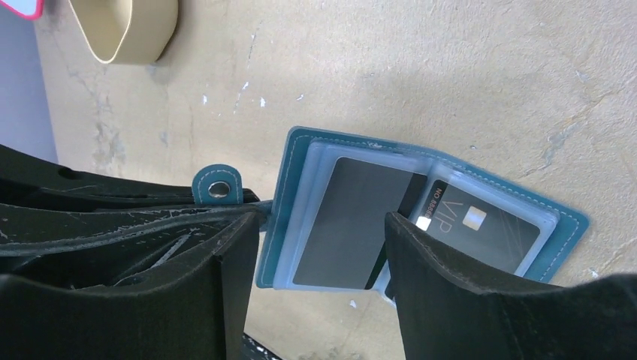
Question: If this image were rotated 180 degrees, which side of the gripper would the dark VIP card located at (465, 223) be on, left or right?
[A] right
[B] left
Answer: B

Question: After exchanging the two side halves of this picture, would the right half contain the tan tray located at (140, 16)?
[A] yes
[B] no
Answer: A

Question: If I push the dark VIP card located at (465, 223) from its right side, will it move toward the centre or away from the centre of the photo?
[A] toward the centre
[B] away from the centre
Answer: A

